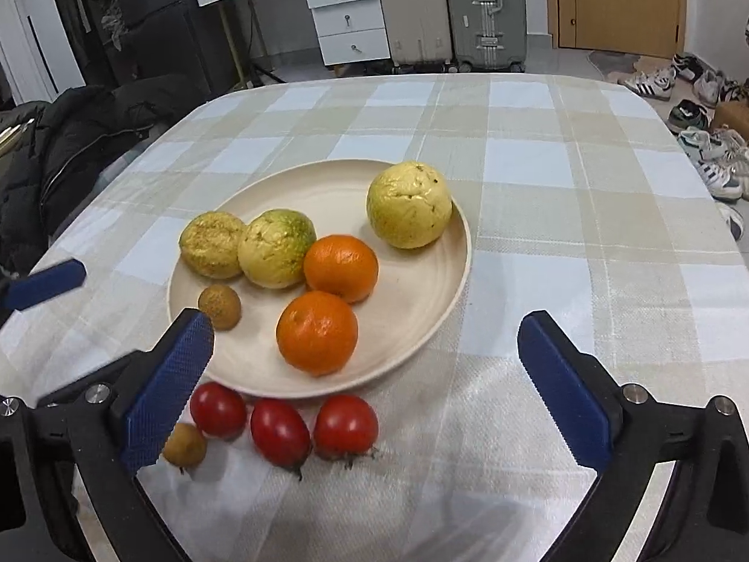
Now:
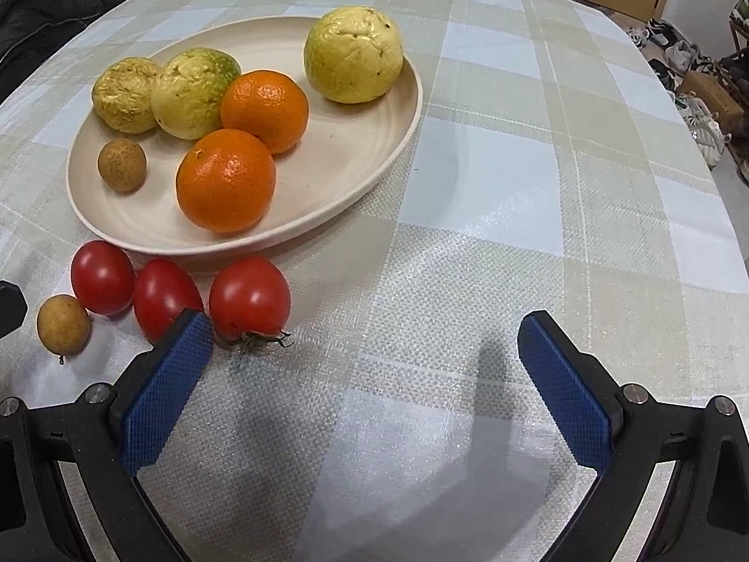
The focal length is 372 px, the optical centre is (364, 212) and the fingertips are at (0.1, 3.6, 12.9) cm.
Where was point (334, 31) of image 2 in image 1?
[392, 193]
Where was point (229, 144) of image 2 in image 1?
[319, 308]
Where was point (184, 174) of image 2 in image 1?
[284, 333]
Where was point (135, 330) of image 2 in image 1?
[248, 448]
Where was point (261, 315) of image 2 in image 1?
[356, 439]
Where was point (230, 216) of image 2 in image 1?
[324, 363]
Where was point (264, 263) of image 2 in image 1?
[356, 399]
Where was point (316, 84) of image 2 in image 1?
[379, 234]
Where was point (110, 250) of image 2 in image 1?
[225, 390]
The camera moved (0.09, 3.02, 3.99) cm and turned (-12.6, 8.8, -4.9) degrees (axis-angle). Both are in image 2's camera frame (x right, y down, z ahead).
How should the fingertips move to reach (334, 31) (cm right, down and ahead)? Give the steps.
Same point in image 1: (392, 193)
Lens distortion: too large to triangulate
Depth ≈ 16.5 cm
Right of the camera ≈ -1.5 cm
Down from the camera ≈ -8.8 cm
Offset = (right, down, depth) - fingertips = (-1.5, -8.8, 16.5) - (0.1, 3.6, 12.9) = (-1.6, -12.4, 3.6) cm
Between the fingers? no
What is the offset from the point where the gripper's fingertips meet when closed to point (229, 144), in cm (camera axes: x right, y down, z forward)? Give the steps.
Same point in image 1: (319, 308)
Lens distortion: too large to triangulate
Depth ≈ 13.3 cm
Right of the camera ≈ -5.1 cm
Down from the camera ≈ -2.6 cm
Offset = (right, down, depth) - fingertips = (-5.1, -2.6, 13.3) - (0.1, 3.6, 12.9) = (-5.2, -6.2, 0.4) cm
Between the fingers? no
